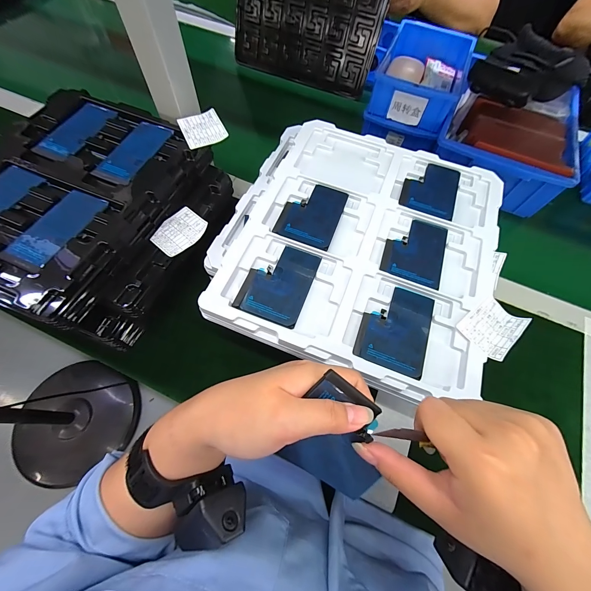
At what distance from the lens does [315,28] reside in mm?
547

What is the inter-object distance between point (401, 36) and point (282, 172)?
1.343 ft

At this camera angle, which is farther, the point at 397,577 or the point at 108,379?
the point at 108,379

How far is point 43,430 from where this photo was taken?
36.78 inches

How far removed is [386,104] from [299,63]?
0.27 m

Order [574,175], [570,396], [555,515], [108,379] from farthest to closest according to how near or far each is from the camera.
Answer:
[108,379]
[574,175]
[570,396]
[555,515]

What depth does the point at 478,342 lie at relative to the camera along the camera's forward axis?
273 mm

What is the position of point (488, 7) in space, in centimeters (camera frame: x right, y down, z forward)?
(48.4, -72.0, 69.7)

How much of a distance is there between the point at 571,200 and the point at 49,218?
824 millimetres

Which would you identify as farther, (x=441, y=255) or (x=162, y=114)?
(x=162, y=114)

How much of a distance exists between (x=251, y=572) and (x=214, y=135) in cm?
42.4

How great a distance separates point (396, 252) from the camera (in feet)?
1.06

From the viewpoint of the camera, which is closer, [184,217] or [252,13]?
[184,217]

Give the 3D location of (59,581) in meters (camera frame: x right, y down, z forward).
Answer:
(-0.144, 0.175, 0.170)

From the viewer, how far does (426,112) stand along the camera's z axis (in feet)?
1.45

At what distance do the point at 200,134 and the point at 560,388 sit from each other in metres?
0.56

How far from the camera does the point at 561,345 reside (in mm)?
381

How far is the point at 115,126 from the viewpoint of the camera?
362 millimetres

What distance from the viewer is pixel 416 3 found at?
650 mm

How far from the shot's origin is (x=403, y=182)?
364 millimetres

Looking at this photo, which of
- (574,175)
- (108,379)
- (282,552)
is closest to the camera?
(282,552)

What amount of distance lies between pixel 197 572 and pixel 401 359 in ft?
0.72

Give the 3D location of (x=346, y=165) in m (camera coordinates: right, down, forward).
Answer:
(0.071, -0.179, 0.383)
